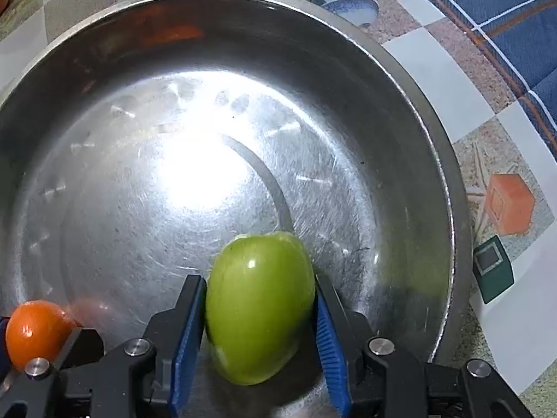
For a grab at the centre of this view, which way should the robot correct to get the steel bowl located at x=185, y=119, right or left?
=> left
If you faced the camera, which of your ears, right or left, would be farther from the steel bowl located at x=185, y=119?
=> left
